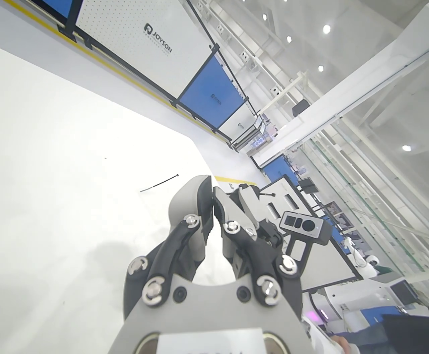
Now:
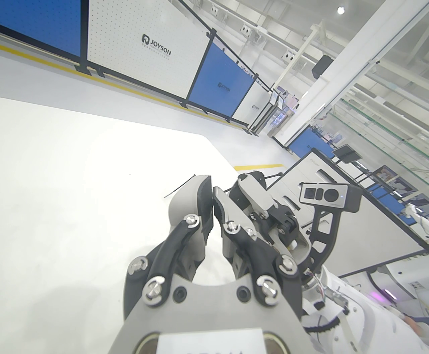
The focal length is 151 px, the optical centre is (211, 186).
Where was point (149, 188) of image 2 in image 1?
[125, 178]
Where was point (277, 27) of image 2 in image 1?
[270, 63]
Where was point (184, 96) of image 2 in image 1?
[176, 96]
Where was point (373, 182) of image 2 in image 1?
[324, 214]
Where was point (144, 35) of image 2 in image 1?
[147, 24]
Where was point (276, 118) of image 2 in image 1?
[256, 141]
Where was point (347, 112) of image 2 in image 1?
[313, 151]
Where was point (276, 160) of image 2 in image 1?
[251, 178]
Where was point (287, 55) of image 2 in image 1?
[274, 89]
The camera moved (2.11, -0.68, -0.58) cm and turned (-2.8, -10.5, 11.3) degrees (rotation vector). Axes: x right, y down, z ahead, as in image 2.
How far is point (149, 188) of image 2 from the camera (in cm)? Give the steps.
Same point in image 1: (125, 178)
Lens distortion: small
Without the rotation = (125, 178) rotated by (2.8, 10.5, -11.3) degrees = (158, 185)
Shift in x = 158 − 149 = 9 px, too small to triangulate
Estimated depth ≈ 34.2 cm
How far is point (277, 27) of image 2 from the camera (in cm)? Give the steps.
Same point in image 1: (270, 63)
Lens distortion: too large to triangulate
Estimated depth ≈ 414.9 cm
